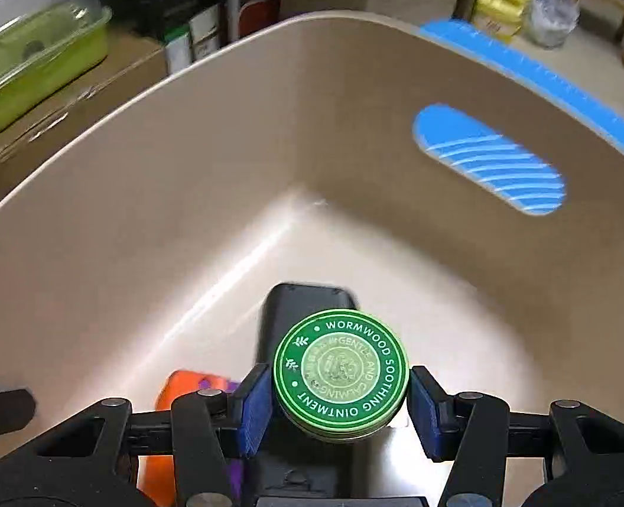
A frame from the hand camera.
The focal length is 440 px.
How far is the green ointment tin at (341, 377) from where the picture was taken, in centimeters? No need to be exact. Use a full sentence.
The green ointment tin at (341, 377) lies at roughly 13 cm from the camera.
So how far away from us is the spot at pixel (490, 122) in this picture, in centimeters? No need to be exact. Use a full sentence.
The camera is separated from the spot at pixel (490, 122) by 18 cm.
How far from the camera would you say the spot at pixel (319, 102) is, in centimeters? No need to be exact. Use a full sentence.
The spot at pixel (319, 102) sits 22 cm from the camera.
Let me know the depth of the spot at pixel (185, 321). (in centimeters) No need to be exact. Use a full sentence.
From the viewpoint of this photo, the spot at pixel (185, 321) is 22 cm away.
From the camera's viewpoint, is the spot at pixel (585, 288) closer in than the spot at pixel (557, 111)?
No
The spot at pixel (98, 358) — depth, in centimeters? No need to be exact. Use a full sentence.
The depth at the spot at pixel (98, 358) is 19 cm.
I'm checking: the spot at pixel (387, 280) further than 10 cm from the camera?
Yes
